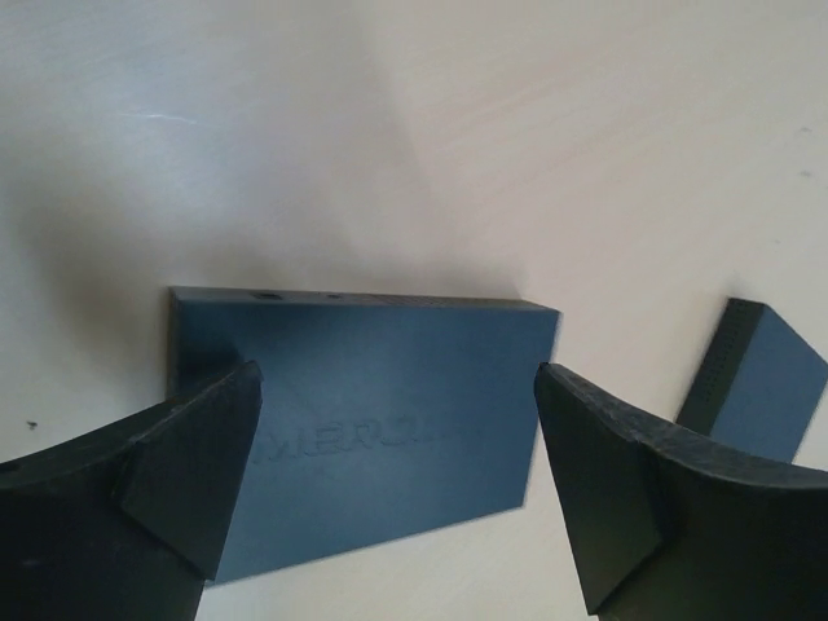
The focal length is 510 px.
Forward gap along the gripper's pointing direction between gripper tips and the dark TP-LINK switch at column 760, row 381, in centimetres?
9.8 cm
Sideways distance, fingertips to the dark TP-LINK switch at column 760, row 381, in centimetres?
Right: 23.7 cm
